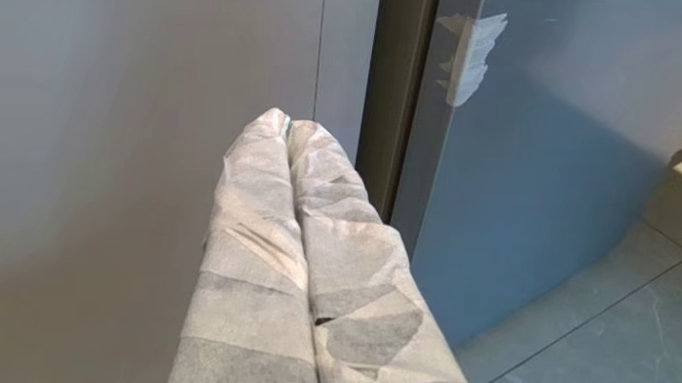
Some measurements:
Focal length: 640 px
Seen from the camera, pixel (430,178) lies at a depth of 72.0 centimetres.
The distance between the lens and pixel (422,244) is 80.1 centimetres.
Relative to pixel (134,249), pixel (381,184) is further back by 20.2 centimetres.
